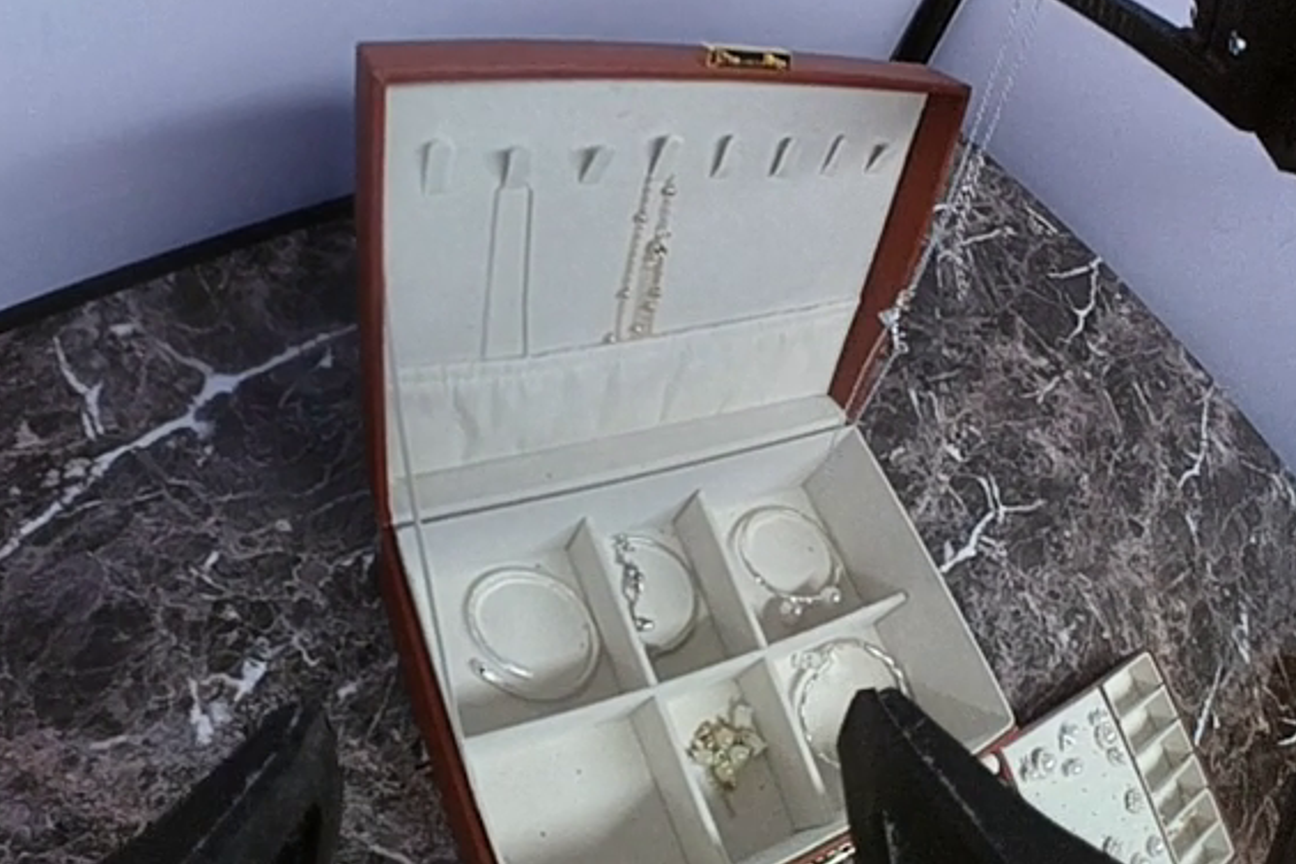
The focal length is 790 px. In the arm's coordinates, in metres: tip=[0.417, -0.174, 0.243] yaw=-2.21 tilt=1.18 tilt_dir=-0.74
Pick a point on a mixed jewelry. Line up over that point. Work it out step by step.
Mixed jewelry: at (796, 603)
Going straight down, the gripper lands at: (459, 849)
Error right in the image ~ 0.154 m
Error up in the image ~ 0.118 m
Image right, in the arm's axes = (cos(yaw), sin(yaw)) = (cos(-2.21), sin(-2.21)) = (-0.597, -0.803)
Image up, in the arm's axes = (-sin(yaw), cos(yaw)) = (0.803, -0.597)
Move = error right * image right + error up * image up = 0.154 * (-0.597, -0.803) + 0.118 * (0.803, -0.597) = (0.003, -0.194) m
Goal = tip + move = (0.417, -0.174) + (0.003, -0.194) = (0.420, -0.368) m
Distance to move = sqrt(0.003**2 + (-0.194)**2) = 0.194 m
Lined up to begin with (within 0.02 m)? 0.194 >= 0.02, so no
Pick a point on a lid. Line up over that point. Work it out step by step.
Lid: at (623, 240)
Going straight down, the gripper lands at: (459, 849)
Error right in the image ~ 0.032 m
Error up in the image ~ 0.187 m
Image right, in the arm's axes = (cos(yaw), sin(yaw)) = (cos(-2.21), sin(-2.21)) = (-0.597, -0.803)
Image up, in the arm's axes = (-sin(yaw), cos(yaw)) = (0.803, -0.597)
Move = error right * image right + error up * image up = 0.032 * (-0.597, -0.803) + 0.187 * (0.803, -0.597) = (0.131, -0.137) m
Goal = tip + move = (0.417, -0.174) + (0.131, -0.137) = (0.548, -0.311) m
Distance to move = sqrt(0.131**2 + (-0.137)**2) = 0.190 m
Lined up to begin with (within 0.02 m)? 0.190 >= 0.02, so no
